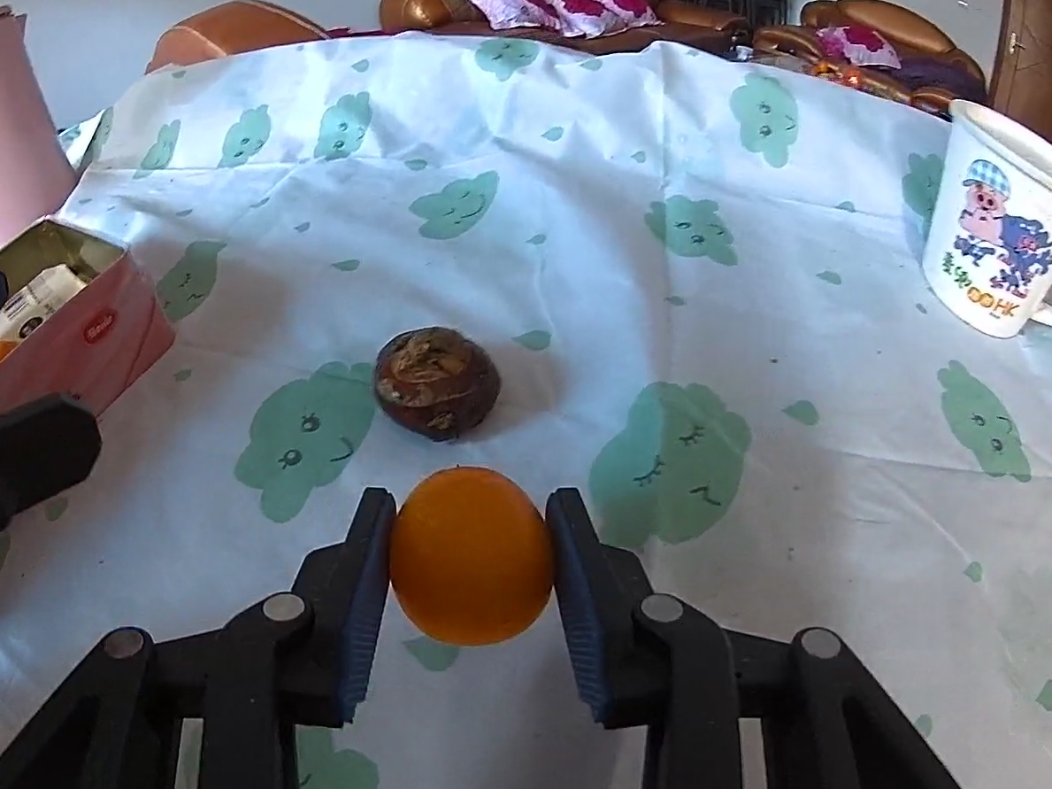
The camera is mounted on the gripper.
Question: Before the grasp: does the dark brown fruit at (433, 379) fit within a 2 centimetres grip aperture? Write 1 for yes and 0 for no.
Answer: 0

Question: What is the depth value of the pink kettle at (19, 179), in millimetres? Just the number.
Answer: 342

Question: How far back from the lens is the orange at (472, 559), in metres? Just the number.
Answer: 0.100

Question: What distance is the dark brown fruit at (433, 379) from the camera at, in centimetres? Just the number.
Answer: 16.4

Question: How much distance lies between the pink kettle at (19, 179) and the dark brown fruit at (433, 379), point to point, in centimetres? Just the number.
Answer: 46.1

